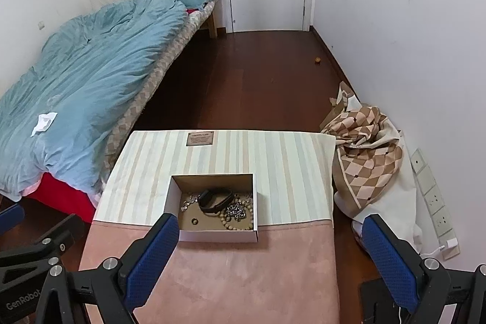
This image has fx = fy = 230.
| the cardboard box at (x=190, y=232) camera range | 36.2 cm |
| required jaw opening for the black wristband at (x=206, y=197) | 7.3 cm |
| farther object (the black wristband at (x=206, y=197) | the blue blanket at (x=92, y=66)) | The blue blanket |
